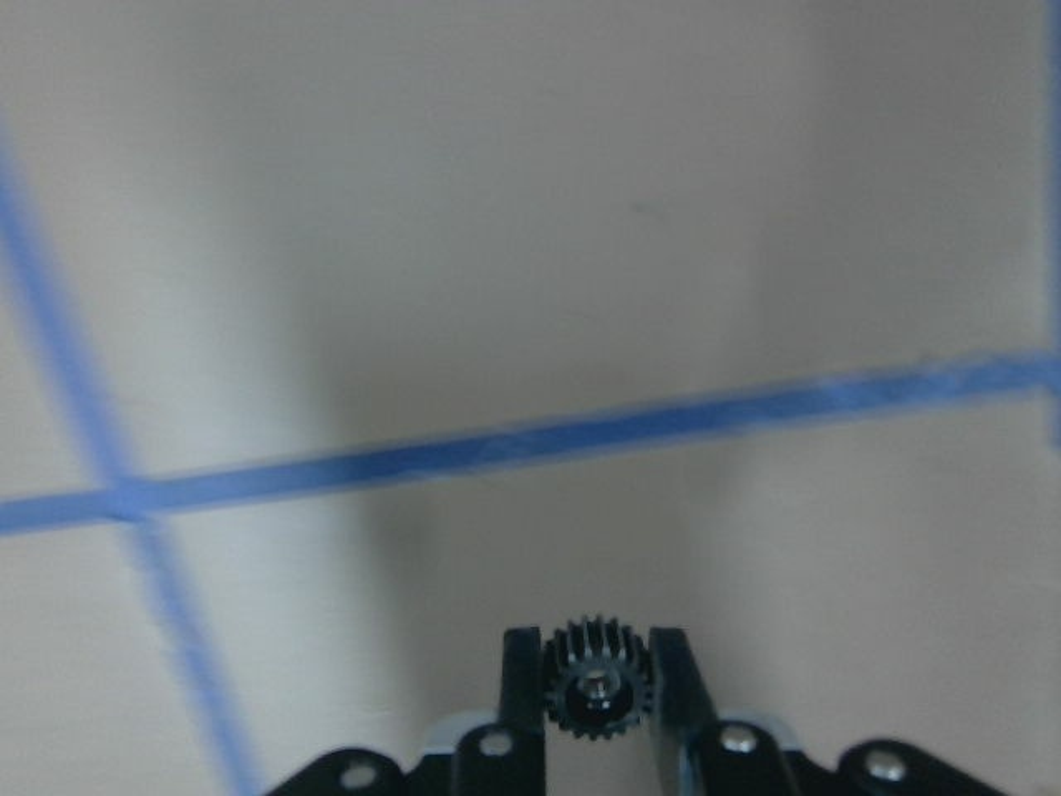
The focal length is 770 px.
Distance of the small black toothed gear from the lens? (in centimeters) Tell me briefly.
Measured from the camera, the small black toothed gear is 14.0 cm away.
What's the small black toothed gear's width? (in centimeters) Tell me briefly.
Side to side, the width of the small black toothed gear is about 1.9 cm.
